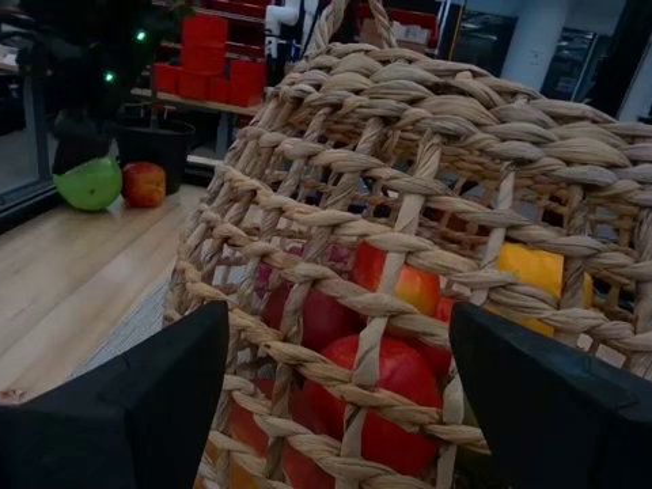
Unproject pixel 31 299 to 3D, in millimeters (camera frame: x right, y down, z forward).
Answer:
(-268, 50, 386)

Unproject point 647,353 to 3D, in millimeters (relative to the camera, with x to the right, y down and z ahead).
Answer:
(94, 32, 132)

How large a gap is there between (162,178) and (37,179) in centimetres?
287.1

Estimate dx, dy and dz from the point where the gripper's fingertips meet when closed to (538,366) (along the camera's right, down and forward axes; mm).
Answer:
(30, 0, -35)

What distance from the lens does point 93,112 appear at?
46.5 cm

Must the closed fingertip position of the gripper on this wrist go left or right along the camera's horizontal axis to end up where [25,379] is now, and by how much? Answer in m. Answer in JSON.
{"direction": "left", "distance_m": 0.223}

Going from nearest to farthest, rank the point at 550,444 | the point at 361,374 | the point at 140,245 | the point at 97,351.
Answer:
the point at 550,444 < the point at 361,374 < the point at 97,351 < the point at 140,245

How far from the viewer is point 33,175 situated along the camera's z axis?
293.0 centimetres

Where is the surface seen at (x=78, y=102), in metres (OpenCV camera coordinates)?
(-0.266, -0.152, 0.459)

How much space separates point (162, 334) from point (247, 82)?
2192mm

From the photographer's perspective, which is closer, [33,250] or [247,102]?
[33,250]

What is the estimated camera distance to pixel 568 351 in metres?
0.079

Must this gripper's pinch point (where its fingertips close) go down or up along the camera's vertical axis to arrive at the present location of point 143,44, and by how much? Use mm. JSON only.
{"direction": "up", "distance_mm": 233}

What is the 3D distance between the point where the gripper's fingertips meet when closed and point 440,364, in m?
0.049

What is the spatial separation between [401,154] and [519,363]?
0.351ft

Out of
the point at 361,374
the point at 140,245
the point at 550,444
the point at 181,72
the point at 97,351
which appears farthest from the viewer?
the point at 181,72

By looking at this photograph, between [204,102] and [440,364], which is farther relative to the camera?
[204,102]

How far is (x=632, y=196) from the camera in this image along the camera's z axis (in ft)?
0.482

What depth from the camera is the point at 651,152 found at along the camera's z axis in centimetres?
15.1

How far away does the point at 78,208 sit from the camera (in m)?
0.568

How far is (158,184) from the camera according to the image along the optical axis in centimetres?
61.5

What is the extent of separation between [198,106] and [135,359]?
2.234 m

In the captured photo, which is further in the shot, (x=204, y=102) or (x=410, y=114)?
(x=204, y=102)

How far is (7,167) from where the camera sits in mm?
2993

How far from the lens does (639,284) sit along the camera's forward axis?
0.456ft

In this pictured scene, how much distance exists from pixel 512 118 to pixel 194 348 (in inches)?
5.25

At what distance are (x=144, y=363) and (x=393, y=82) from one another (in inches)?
5.26
